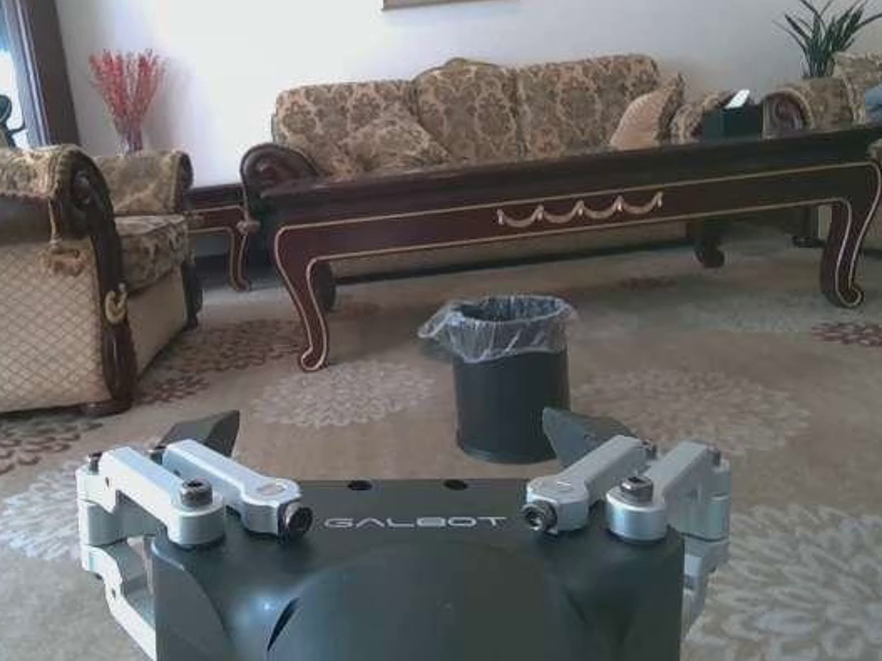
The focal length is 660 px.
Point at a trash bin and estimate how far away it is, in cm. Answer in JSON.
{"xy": [507, 347], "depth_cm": 114.0}
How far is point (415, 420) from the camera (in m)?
1.422
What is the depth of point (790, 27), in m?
3.692
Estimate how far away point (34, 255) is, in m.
1.514
